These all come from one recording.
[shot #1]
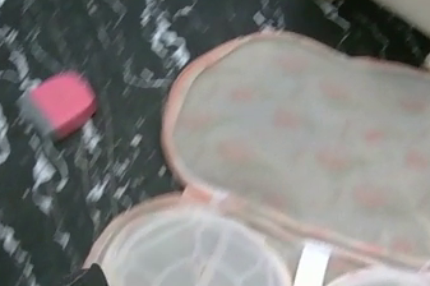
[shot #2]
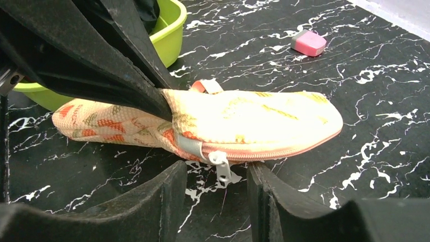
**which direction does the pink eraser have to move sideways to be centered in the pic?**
left

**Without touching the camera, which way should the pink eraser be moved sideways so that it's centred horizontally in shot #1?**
right

